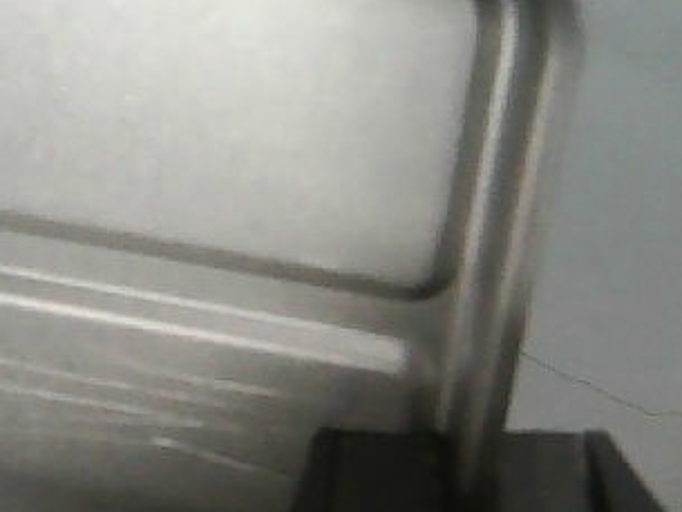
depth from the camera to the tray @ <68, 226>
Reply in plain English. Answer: The tray @ <68, 226> lies at roughly 12.6 cm from the camera.
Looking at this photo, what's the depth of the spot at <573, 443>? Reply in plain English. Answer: Seen from the camera, the spot at <573, 443> lies at a depth of 10.8 cm.
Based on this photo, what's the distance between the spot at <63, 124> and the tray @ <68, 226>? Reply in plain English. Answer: In the real scene, the spot at <63, 124> and the tray @ <68, 226> are separated by 1.1 cm, point to point.
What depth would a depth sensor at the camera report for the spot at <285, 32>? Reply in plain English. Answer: The spot at <285, 32> is at a depth of 11.6 cm.
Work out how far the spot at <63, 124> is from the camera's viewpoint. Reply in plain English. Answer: Relative to the camera, the spot at <63, 124> sits at a depth of 12.4 cm.
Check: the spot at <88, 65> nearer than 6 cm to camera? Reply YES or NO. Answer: NO.
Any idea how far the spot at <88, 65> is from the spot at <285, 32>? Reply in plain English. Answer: The 3D distance between the spot at <88, 65> and the spot at <285, 32> comes to 2.3 cm.
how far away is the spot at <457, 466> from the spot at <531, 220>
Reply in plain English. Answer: A straight line from the spot at <531, 220> to the spot at <457, 466> would be 2.7 cm long.
